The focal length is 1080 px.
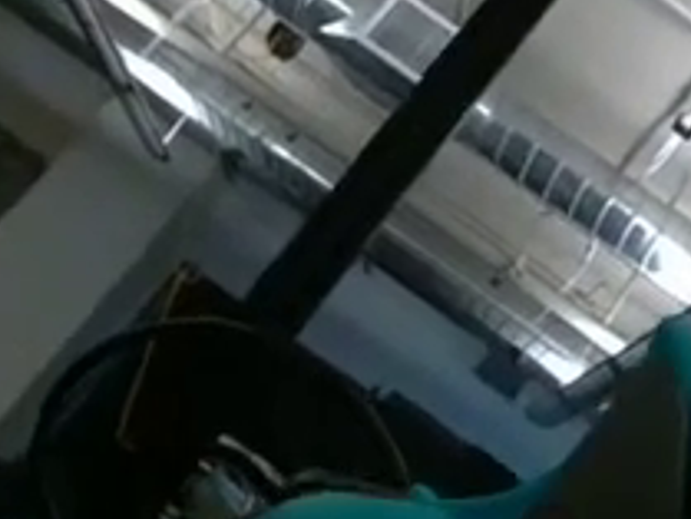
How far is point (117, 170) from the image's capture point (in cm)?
570.4

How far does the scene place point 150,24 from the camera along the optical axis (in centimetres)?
522.9

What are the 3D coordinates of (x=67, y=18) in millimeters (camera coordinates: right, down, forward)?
(-1267, -1140, 5392)

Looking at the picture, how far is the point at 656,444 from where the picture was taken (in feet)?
0.272

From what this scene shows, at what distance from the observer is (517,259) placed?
4.995m

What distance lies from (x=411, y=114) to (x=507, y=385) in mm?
4729

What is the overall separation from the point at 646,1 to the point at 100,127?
10.931ft

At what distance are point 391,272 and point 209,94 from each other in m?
1.229

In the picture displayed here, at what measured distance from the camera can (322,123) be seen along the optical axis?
517.1cm

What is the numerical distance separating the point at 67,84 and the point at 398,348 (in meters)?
2.078

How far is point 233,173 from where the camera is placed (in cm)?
579.3

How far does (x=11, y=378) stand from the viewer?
549.6 cm

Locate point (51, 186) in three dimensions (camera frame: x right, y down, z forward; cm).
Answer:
(-139.5, -36.0, 565.2)

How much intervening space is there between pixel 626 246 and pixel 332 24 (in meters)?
1.441

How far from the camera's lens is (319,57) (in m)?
4.903

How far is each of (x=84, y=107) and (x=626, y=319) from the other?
112.74 inches

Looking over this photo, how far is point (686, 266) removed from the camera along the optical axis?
4046 mm

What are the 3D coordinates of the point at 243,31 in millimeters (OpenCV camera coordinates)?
(-431, -1015, 4939)
